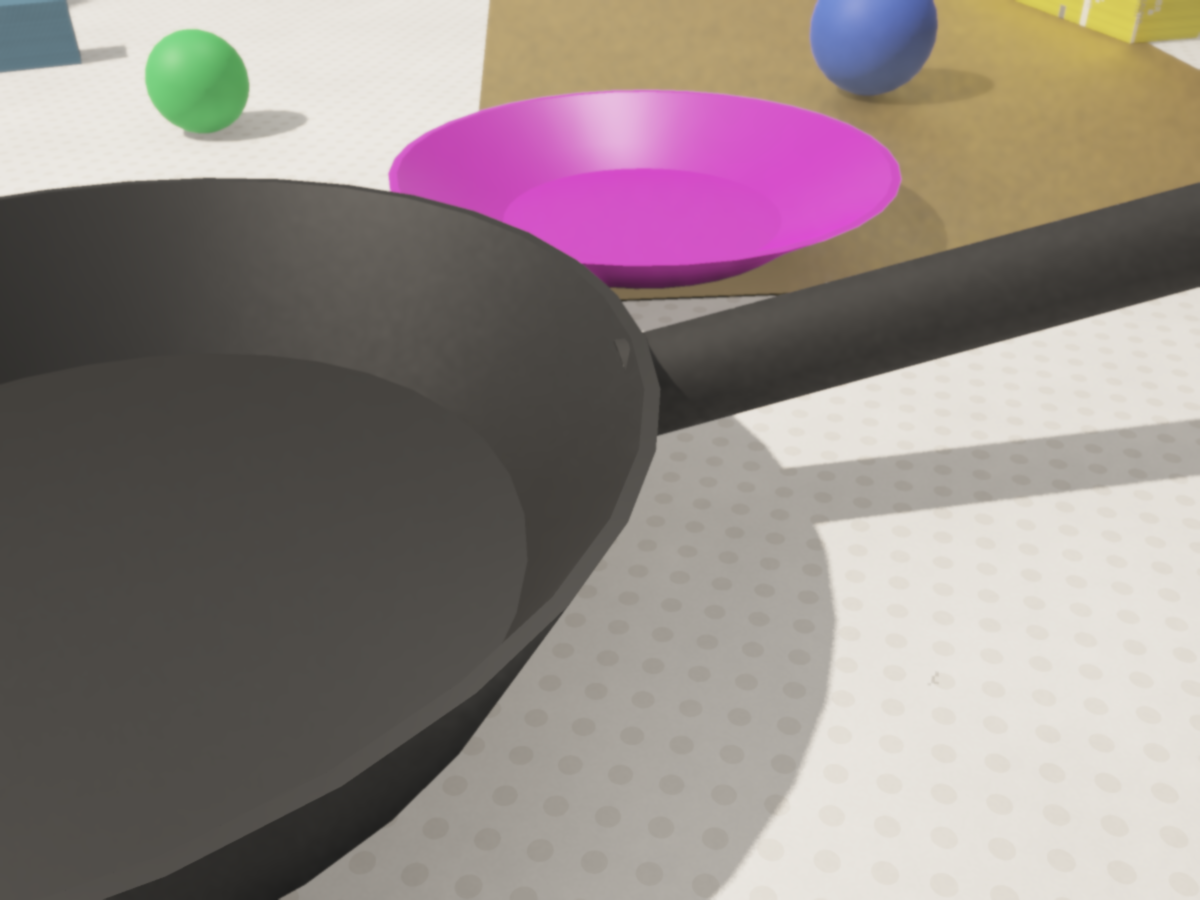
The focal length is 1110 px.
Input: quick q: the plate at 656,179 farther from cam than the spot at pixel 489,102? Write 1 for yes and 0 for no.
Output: 0
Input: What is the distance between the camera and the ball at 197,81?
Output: ~45.8 cm
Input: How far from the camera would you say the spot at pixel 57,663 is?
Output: ~20.8 cm
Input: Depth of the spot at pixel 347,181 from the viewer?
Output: ~43.4 cm
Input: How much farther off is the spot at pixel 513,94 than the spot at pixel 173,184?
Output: ~22.1 cm
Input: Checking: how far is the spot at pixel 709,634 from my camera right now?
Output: ~21.8 cm
